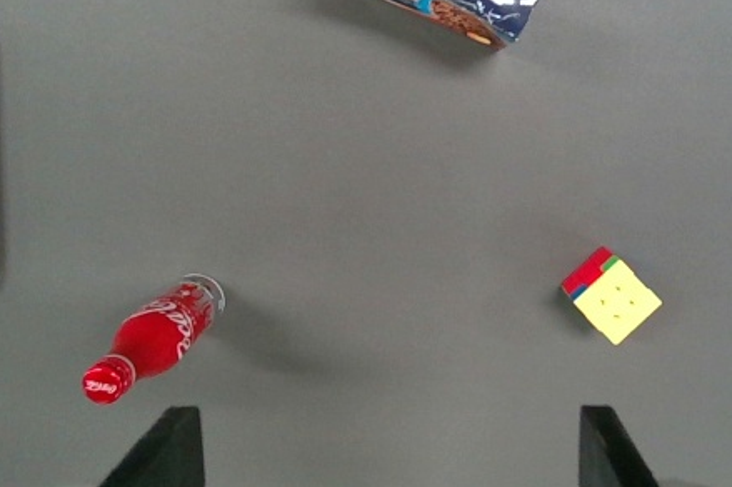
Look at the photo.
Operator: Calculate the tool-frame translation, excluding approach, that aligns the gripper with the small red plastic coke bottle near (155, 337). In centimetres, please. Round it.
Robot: Left 20 centimetres; down 10 centimetres
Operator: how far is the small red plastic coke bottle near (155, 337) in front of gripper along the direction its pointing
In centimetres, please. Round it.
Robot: 32 centimetres
